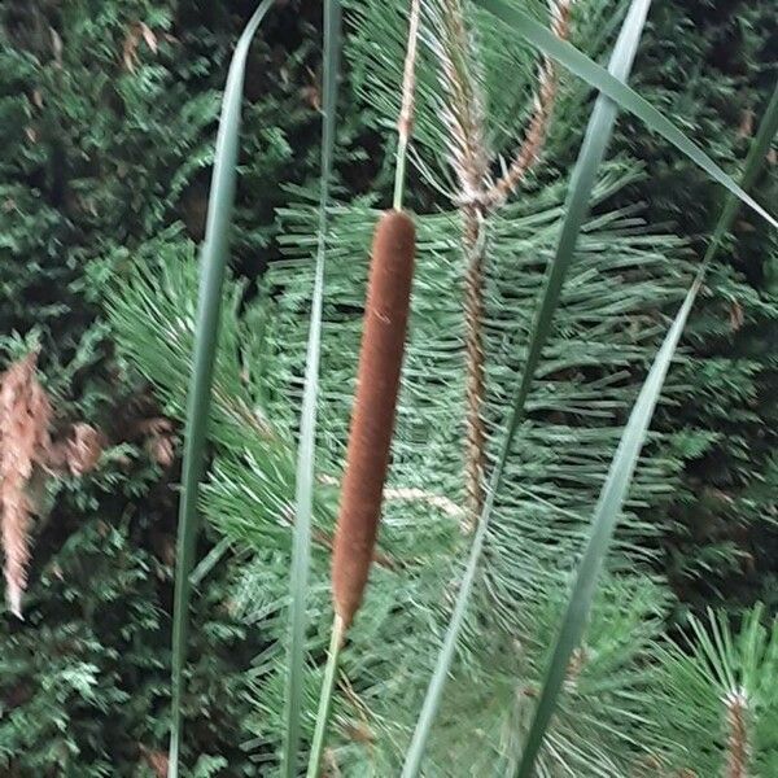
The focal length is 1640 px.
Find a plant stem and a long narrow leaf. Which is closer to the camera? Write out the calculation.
Plant stem: pixel (400, 171), depth ≈ 74.1 cm
Long narrow leaf: pixel (603, 532), depth ≈ 58.3 cm
Compare the depths: 58.3 < 74.1
Closer to the camera: long narrow leaf
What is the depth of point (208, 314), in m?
0.574
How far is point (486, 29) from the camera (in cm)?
95.5
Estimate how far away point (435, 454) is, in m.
1.029
